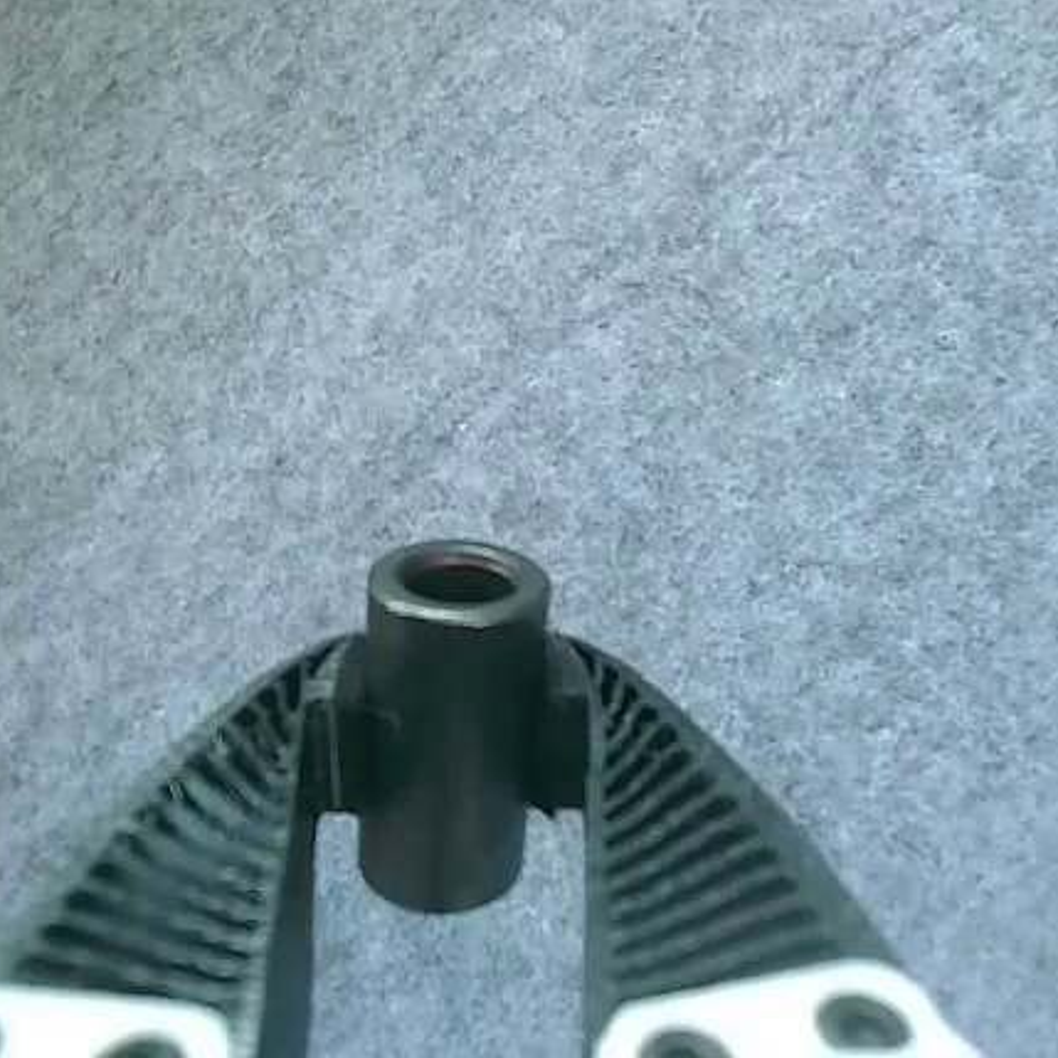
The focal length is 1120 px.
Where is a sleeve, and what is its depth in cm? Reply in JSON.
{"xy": [452, 728], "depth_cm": 11.0}
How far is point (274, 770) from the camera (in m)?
0.101
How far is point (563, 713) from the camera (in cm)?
11.4
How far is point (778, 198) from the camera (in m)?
0.204
